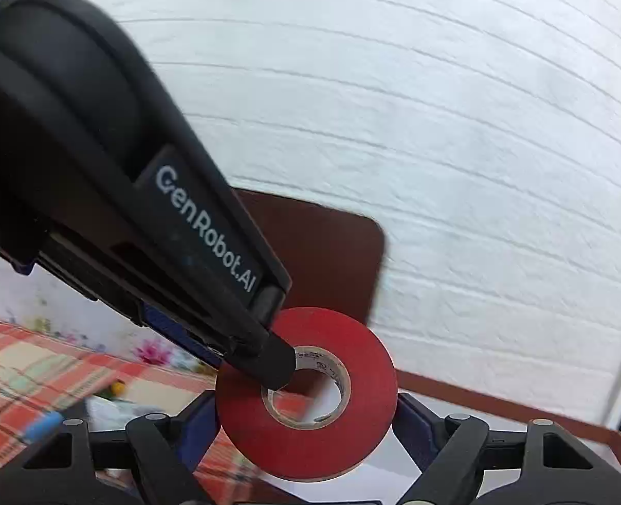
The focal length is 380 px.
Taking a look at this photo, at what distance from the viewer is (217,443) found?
12.74 inches

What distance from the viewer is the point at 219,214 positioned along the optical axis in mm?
73

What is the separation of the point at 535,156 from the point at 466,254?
0.604ft

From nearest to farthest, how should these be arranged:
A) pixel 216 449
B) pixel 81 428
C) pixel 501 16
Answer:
pixel 81 428
pixel 216 449
pixel 501 16

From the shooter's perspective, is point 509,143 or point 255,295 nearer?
point 255,295

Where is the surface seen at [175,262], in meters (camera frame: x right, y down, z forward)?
(-0.024, 0.001, 0.066)

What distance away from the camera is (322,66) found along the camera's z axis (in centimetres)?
46.8

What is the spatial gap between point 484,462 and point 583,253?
0.547 meters

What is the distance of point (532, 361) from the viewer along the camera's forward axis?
1.610ft

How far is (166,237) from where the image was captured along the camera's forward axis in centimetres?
6.2

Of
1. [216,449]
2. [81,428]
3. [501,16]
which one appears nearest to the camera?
[81,428]

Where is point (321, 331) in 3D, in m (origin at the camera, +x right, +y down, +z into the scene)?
(0.004, 0.028, 0.136)

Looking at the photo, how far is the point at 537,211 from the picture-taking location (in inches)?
18.66

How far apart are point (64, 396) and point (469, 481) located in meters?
0.409

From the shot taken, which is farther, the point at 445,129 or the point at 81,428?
the point at 445,129

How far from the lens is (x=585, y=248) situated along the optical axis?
47.4cm

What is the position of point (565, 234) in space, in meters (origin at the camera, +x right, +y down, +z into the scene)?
(0.376, -0.039, 0.475)

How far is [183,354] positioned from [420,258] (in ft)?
1.105

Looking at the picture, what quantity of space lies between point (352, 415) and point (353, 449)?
0.039 feet

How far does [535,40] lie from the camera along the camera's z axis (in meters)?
0.452

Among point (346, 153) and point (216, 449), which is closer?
point (216, 449)

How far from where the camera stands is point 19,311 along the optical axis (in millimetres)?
483

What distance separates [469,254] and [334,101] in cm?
26.8
